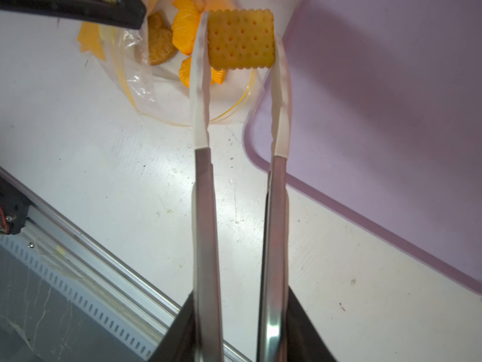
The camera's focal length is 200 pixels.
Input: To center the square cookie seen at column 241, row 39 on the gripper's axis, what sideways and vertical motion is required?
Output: To center the square cookie seen at column 241, row 39 on the tool axis, the gripper moves 3 millimetres left and 105 millimetres up.
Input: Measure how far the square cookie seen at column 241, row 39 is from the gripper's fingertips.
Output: The square cookie seen at column 241, row 39 lies roughly 142 millimetres from the fingertips.
